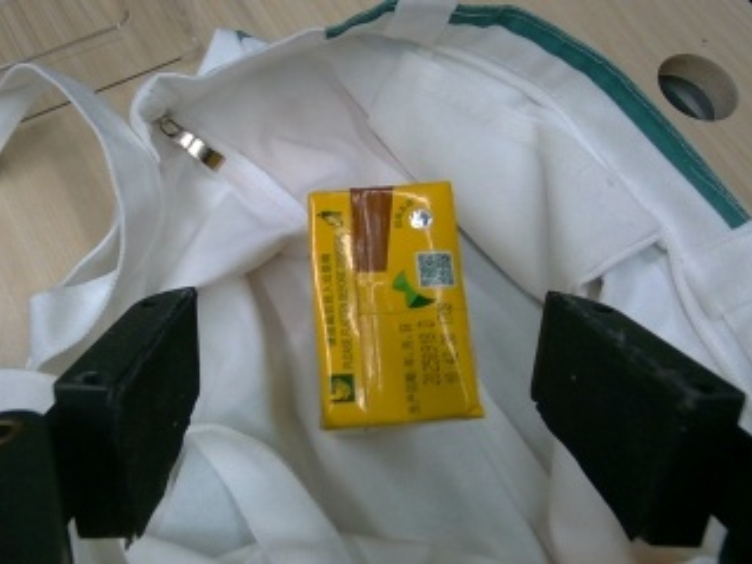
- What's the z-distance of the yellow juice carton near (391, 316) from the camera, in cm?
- It's about 12.9 cm away.
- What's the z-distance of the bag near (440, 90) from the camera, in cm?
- It's about 23.2 cm away.
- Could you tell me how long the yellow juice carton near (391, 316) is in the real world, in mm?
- About 61 mm, I think.
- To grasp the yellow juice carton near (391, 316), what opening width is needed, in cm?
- Best guess: 3.8 cm.
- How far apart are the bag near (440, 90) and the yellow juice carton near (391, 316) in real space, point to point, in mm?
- Close to 145 mm.
